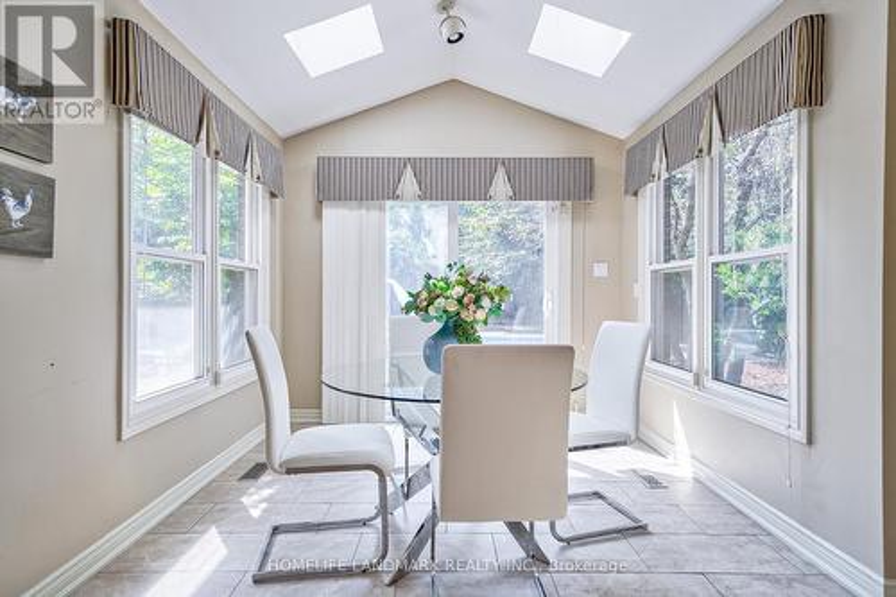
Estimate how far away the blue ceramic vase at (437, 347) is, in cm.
253.3
